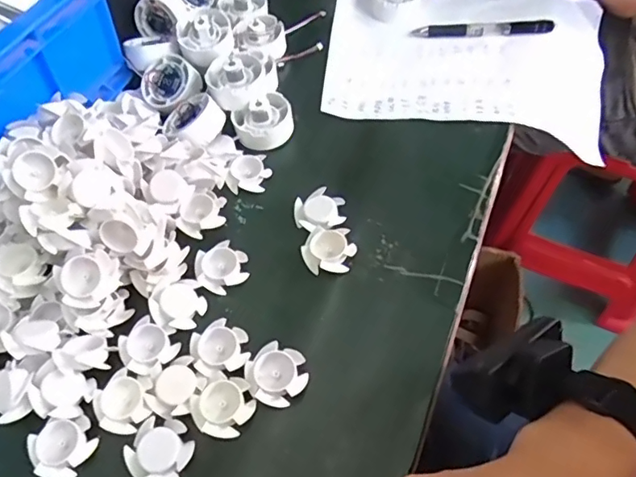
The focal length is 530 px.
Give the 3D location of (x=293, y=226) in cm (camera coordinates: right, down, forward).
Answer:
(-2.0, -1.0, 42.9)

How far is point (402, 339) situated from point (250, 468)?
134 millimetres

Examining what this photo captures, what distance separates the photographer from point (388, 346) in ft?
1.220

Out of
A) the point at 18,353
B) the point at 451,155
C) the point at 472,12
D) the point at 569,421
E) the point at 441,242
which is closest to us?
the point at 569,421

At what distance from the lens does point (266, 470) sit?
327mm

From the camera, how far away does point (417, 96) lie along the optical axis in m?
0.507

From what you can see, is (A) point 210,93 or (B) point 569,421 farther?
(A) point 210,93

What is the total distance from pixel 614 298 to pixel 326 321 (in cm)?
93.5

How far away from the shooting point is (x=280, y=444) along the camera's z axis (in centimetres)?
33.5

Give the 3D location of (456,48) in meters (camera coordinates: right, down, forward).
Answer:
(0.141, -0.193, 0.543)

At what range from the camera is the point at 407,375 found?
35.9 cm

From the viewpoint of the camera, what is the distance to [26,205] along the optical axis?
355 millimetres

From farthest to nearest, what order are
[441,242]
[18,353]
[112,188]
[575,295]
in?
[575,295], [441,242], [112,188], [18,353]

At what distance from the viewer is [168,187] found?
1.349 feet

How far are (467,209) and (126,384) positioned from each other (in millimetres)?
293

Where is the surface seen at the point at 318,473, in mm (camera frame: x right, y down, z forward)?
(0, 146, 327)

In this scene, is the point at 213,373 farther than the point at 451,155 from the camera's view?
No

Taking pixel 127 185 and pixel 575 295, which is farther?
pixel 575 295

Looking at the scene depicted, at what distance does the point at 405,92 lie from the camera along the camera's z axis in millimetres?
507

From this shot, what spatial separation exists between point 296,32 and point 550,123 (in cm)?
28.3

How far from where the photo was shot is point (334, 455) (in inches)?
13.10

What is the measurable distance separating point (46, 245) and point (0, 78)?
141 mm

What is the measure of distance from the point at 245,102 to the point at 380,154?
0.129 metres
